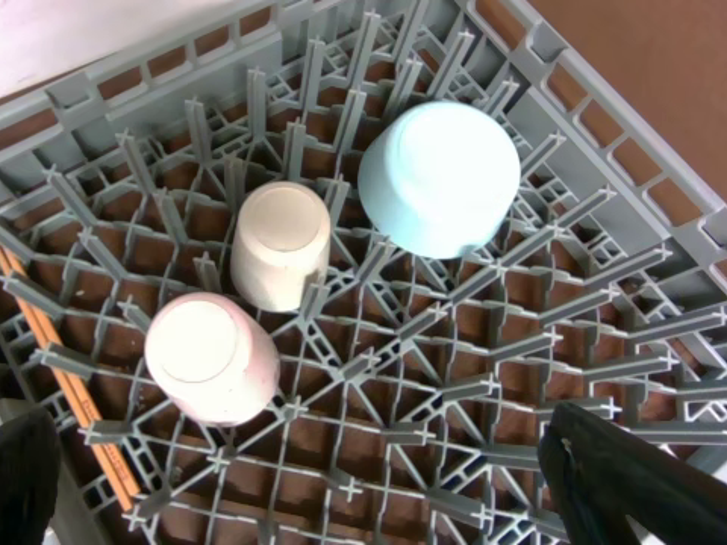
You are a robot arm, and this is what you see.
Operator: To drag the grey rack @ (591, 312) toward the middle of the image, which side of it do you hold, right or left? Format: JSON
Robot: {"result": "left"}
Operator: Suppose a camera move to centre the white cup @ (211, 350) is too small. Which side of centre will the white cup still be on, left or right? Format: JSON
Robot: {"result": "left"}
